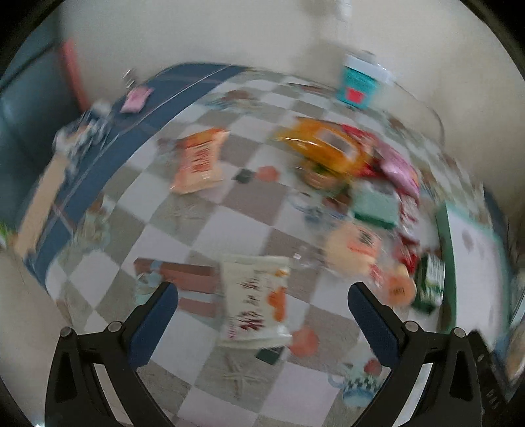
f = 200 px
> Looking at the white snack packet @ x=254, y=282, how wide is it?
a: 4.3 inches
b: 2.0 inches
b
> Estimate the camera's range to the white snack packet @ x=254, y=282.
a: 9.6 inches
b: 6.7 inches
b
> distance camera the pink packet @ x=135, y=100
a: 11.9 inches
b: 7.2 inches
a
